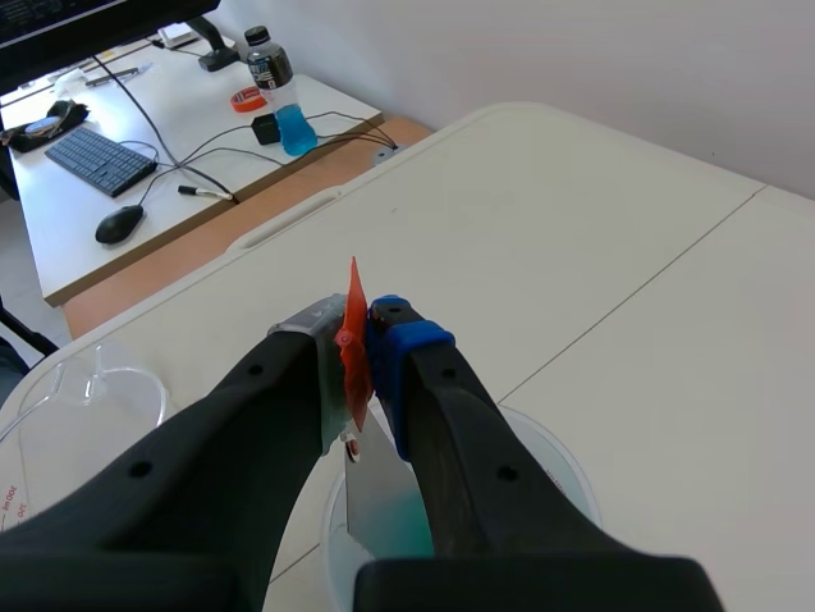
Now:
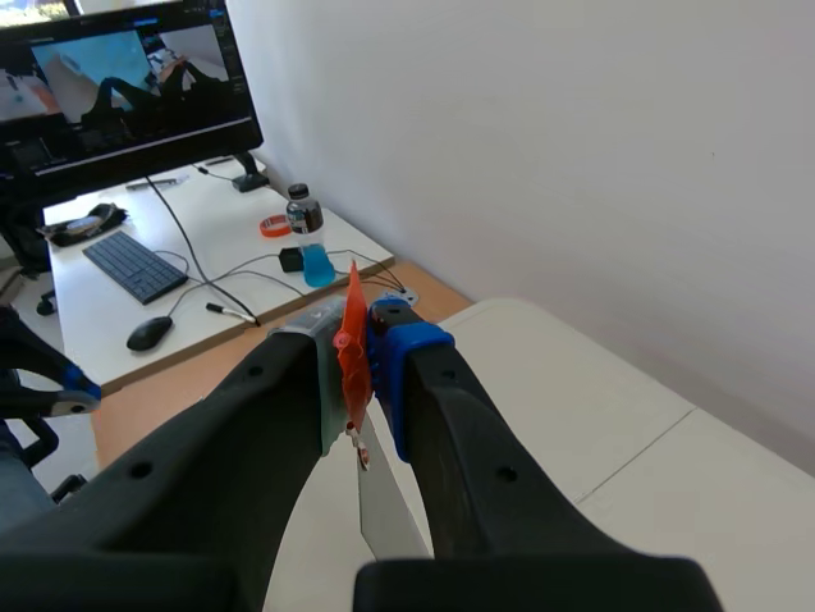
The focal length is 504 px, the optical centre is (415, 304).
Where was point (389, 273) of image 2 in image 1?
[378, 130]
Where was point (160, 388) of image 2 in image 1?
[135, 277]
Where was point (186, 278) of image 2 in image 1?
[154, 164]
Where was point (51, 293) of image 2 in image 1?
hidden
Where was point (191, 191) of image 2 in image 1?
[156, 79]
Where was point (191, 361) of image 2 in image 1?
[166, 247]
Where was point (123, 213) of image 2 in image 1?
[83, 109]
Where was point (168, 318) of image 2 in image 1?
[138, 206]
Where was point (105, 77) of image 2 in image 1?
out of view
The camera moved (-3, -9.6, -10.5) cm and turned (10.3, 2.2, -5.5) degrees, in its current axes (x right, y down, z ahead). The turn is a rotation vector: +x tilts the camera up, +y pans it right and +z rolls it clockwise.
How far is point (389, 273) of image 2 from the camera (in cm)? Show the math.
Match in image 1: (378, 130)
Lens distortion: small
Without the rotation = (378, 130) rotated by (-10.3, -2.2, 5.5) degrees = (372, 223)
Parallax in y = 223 − 273 = -50 px
Pixels from centre = 223 − 304 = -81 px
Depth = (focal length × move down − pixels from centre × move ahead) ÷ parallax = (504 × (-9.6) − (-81) × (-10.5)) ÷ (-50) = (-4838.4 − 850.5) ÷ (-50) = -5688.9 ÷ (-50) = 113.8 cm
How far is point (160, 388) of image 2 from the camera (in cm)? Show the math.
Match in image 1: (135, 277)
Lens distortion: small
Without the rotation = (135, 277) rotated by (-10.3, -2.2, 5.5) degrees = (108, 340)
Parallax in x = 108 − 160 = -52 px
Pixels from centre = 108 − 415 = -307 px
Depth = (focal length × move right − pixels from centre × move ahead) ÷ parallax = (504 × (-3) − (-307) × (-10.5)) ÷ (-52) = (-1512 − 3223.5) ÷ (-52) = -4735.5 ÷ (-52) = 91.1 cm
